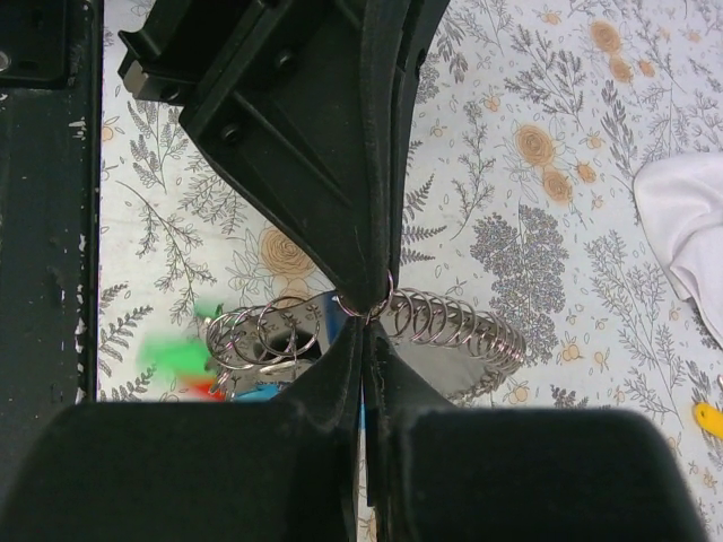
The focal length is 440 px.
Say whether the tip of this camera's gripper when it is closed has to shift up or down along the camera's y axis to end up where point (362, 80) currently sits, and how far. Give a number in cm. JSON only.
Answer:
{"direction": "up", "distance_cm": 7.1}

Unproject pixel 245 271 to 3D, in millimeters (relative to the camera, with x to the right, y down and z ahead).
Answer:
(-76, -3, 280)

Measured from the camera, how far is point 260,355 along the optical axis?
18.5 centimetres

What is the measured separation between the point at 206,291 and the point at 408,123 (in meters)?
0.177

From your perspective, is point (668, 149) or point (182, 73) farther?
point (668, 149)

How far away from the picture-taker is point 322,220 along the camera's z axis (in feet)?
0.470

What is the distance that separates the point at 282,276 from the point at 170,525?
0.857ft

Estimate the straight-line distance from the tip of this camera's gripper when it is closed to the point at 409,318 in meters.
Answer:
0.034

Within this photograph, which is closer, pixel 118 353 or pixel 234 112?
pixel 234 112

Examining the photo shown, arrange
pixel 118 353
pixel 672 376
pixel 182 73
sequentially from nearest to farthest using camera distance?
pixel 182 73 < pixel 118 353 < pixel 672 376

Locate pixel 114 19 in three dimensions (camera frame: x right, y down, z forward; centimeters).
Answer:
(-17.2, -17.6, 29.9)

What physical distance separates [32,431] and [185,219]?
0.140 m

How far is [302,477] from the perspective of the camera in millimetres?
39

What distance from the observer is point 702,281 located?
14.96 inches

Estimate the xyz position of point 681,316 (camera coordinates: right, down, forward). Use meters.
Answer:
(0.274, 0.035, 0.378)

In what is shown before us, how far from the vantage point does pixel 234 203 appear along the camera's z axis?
0.289 metres

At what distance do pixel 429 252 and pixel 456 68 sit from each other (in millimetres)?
174

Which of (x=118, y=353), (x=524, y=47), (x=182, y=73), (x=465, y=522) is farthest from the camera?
(x=524, y=47)

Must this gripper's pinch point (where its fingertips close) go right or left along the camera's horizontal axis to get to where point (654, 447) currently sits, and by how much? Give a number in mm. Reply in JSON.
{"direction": "right", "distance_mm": 22}

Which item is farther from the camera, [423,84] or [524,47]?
[524,47]

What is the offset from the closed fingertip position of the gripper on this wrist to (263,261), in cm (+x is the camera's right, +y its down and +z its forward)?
(-6.5, -2.8, 13.6)

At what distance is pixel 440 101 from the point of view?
1.191 ft

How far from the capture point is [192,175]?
287 mm

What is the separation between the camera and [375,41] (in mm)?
113

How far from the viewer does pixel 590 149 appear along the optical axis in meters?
0.399

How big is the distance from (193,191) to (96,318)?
3.79 inches

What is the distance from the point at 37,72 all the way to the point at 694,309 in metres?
0.528
